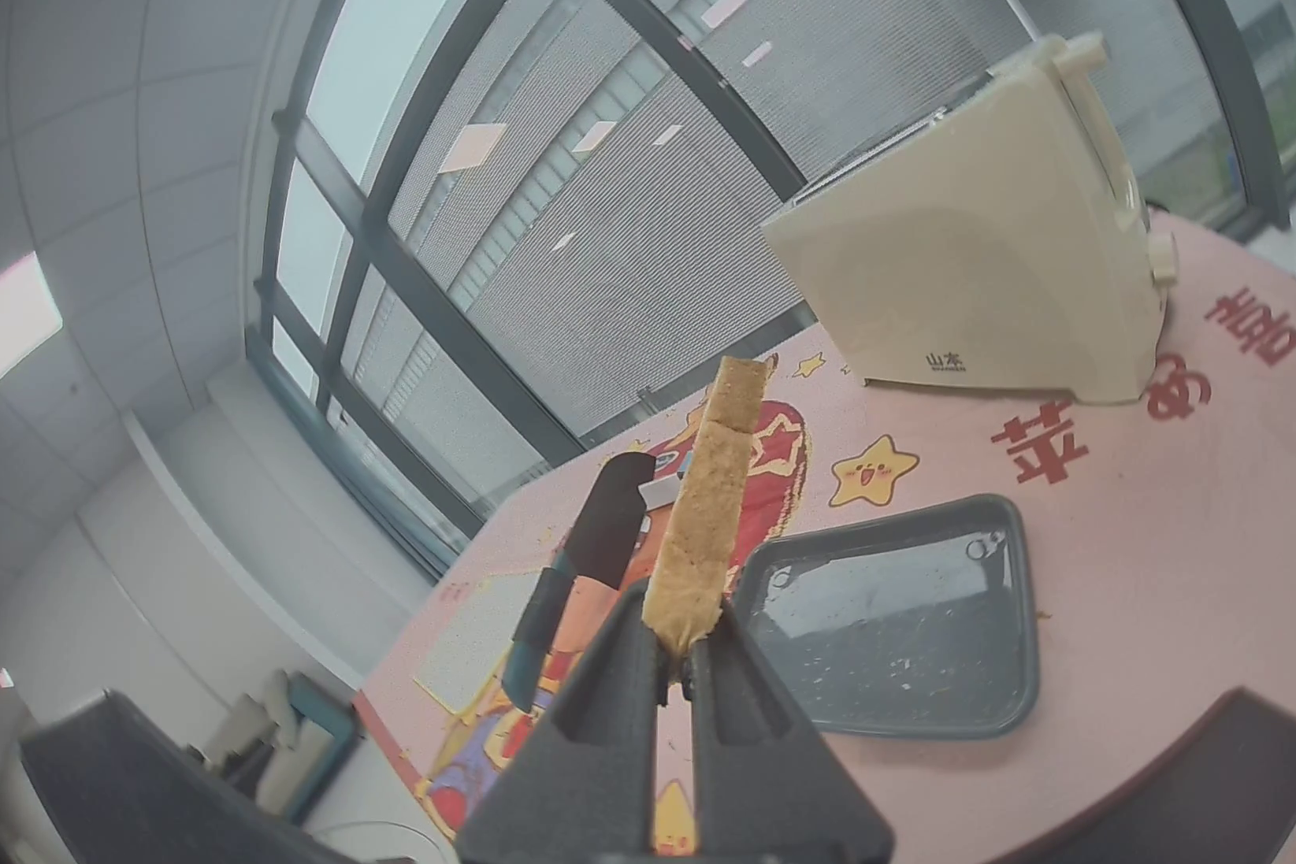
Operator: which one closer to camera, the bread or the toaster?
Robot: The bread
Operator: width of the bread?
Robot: 1.4 cm
